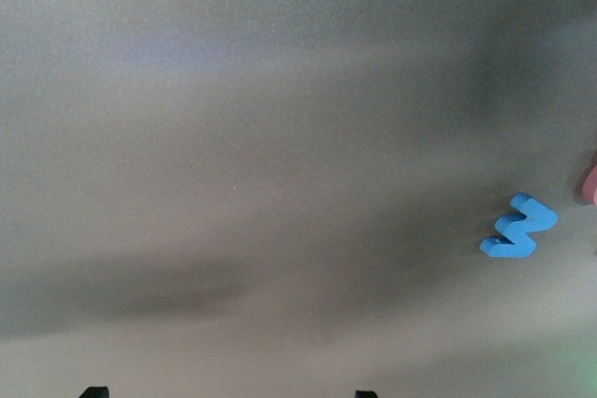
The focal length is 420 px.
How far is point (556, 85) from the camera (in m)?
0.196
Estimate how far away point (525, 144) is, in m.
0.210
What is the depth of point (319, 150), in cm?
18.7
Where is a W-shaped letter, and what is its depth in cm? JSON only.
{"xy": [519, 227], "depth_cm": 23.2}
